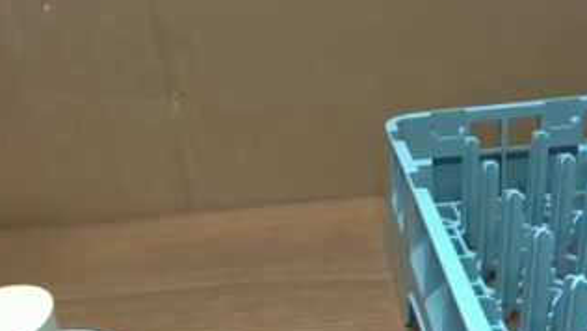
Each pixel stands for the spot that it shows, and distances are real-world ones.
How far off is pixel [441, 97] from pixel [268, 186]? 19.1 cm.
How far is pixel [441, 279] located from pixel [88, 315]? 29.1 cm.
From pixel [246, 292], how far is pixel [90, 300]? 13.4 cm.
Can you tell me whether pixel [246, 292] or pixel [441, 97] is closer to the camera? Pixel [246, 292].
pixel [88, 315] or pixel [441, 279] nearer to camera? Pixel [441, 279].
